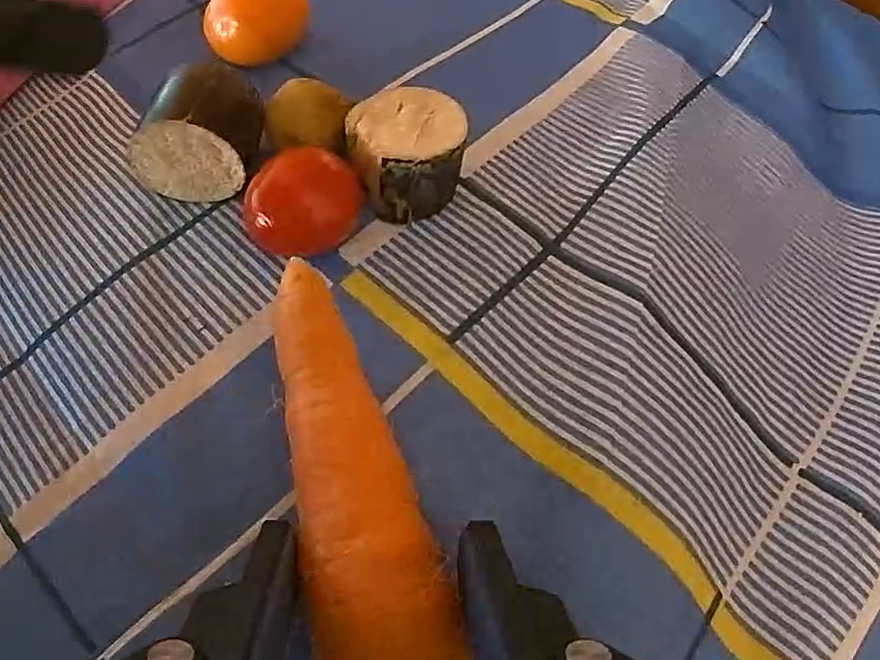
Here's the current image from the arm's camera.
Distance of the red tomato near column 303, row 198 from the lens? Report lengths in centimetres.
Answer: 15.0 centimeters
Does the red tomato near column 303, row 198 measure less than 6.8 centimeters from side to side? Answer yes or no.
Answer: Yes
How far back from the lens is the carrot? Report lengths in centimetres.
Answer: 9.7 centimeters
